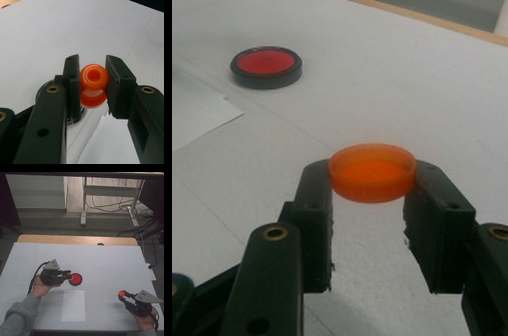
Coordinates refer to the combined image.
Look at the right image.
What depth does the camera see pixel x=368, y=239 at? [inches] 6.7 inches
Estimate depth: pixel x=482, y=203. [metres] 0.191 metres
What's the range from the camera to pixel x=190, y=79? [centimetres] 29.3 centimetres
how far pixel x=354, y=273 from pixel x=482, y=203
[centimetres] 9.5 centimetres
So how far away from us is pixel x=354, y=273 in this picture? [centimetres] 15.5 centimetres
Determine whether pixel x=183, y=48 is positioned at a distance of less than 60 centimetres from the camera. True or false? True
